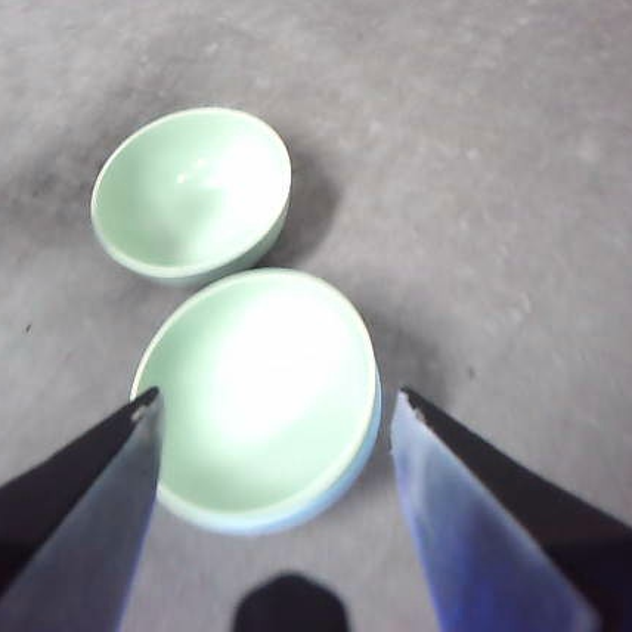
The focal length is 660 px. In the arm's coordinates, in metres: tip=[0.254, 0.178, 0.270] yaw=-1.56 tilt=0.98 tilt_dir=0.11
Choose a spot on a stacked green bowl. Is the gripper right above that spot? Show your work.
Stacked green bowl: at (263, 396)
Going straight down, the gripper lands at: (349, 609)
Gap right in the picture ≈ -0.043 m
Gap up in the picture ≈ 0.109 m
Picture right, in the arm's axes = (cos(yaw), sin(yaw)) = (cos(-1.56), sin(-1.56)) = (0.011, -1.000)
Picture up, in the arm's axes = (-sin(yaw), cos(yaw)) = (1.000, 0.011)
Move = gap right * picture right + gap up * picture up = -0.043 * (0.011, -1.000) + 0.109 * (1.000, 0.011) = (0.109, 0.044) m
New position = tip + move = (0.254, 0.178) + (0.109, 0.044) = (0.363, 0.222) m
Length of the move = sqrt(0.109^2 + 0.044^2) = 0.118 m
Lined up (within 0.02 m)? 0.118 >= 0.02, so no
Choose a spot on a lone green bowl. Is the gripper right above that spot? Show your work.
Lone green bowl: at (192, 189)
Going straight down, the gripper lands at: (349, 609)
Gap right in the picture ≈ -0.100 m
Gap up in the picture ≈ 0.281 m
Picture right, in the arm's axes = (cos(yaw), sin(yaw)) = (cos(-1.56), sin(-1.56)) = (0.011, -1.000)
Picture up, in the arm's axes = (-sin(yaw), cos(yaw)) = (1.000, 0.011)
Move = gap right * picture right + gap up * picture up = -0.100 * (0.011, -1.000) + 0.281 * (1.000, 0.011) = (0.280, 0.103) m
New position = tip + move = (0.254, 0.178) + (0.280, 0.103) = (0.534, 0.281) m
Length of the move = sqrt(0.280^2 + 0.103^2) = 0.298 m
Lined up (within 0.02 m)? 0.298 >= 0.02, so no
